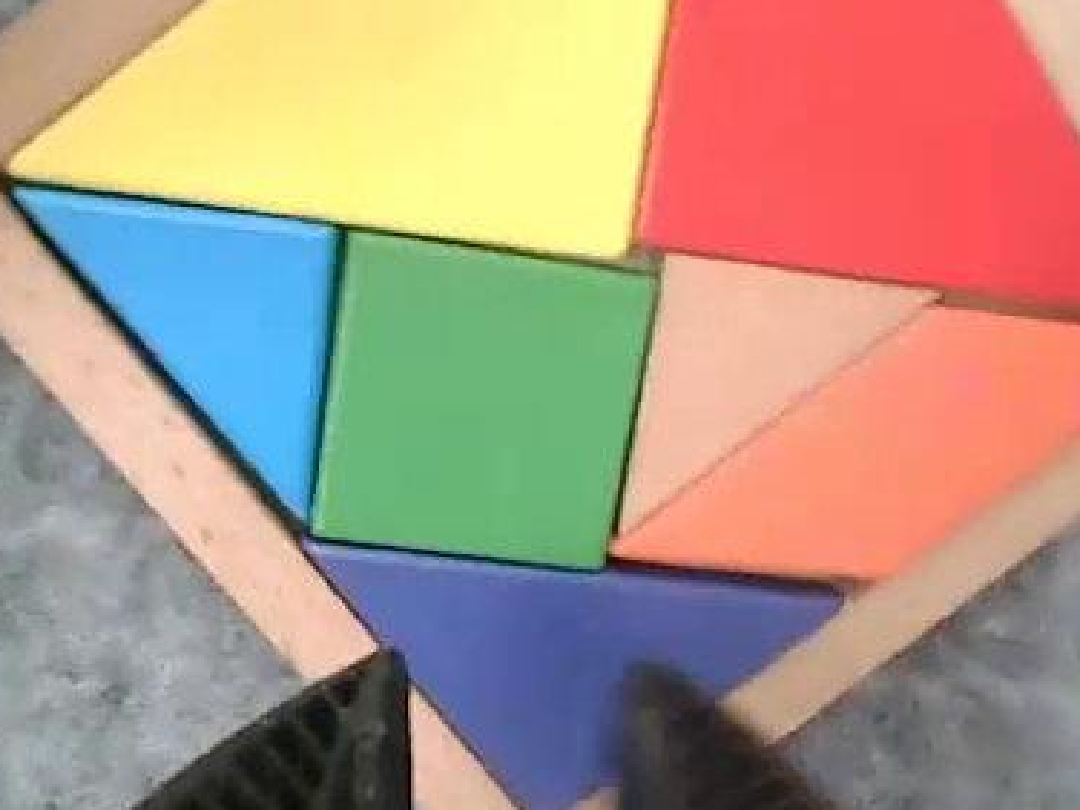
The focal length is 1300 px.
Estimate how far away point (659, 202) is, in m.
0.15
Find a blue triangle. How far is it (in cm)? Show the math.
Pixel: (219, 291)
Endpoints: (155, 356), (303, 224)
Apparent size = √((303 − 155)² + (356 − 224)²) = 198 px
Actual size ≈ 2.2 cm
Distance from the camera = focal length × actual size ÷ apparent size = 1300 × 2.2 ÷ 198 = 14.4 cm
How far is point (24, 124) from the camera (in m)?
0.14
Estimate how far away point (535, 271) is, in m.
0.15
